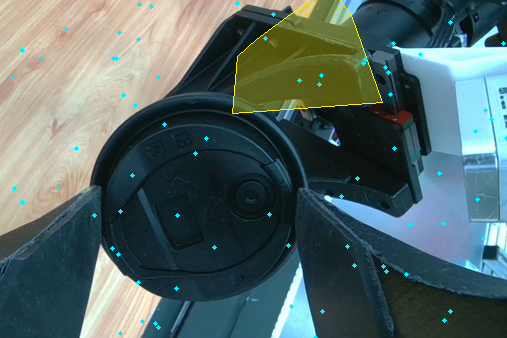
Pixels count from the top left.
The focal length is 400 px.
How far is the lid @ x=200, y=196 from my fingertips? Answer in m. 0.003
